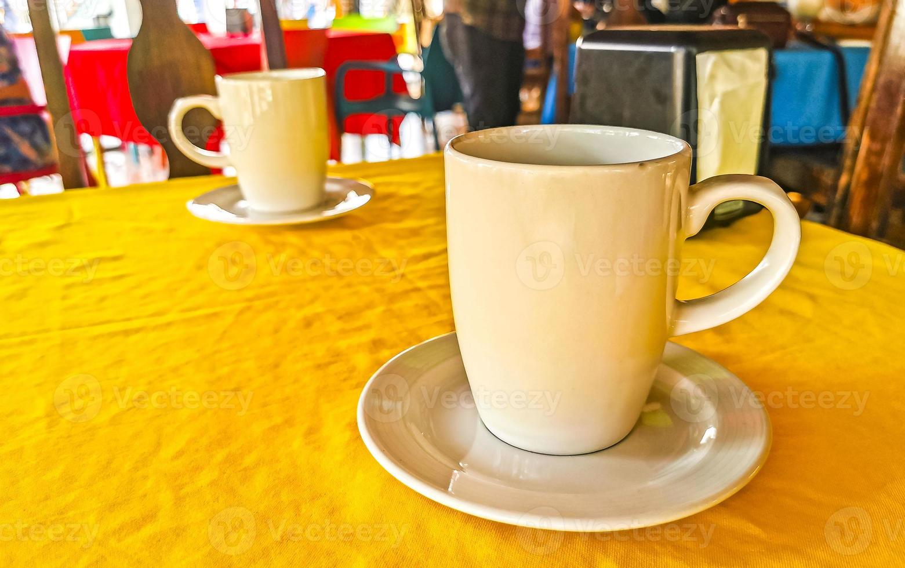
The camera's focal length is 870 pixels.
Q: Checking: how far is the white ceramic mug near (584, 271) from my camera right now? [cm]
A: 29.5
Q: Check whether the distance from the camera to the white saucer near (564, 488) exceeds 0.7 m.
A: No
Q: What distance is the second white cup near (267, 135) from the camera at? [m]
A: 0.532
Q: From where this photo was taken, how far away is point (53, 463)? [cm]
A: 31.4
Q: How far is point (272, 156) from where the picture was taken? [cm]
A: 53.5
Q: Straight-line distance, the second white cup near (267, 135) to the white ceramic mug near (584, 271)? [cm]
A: 29.8
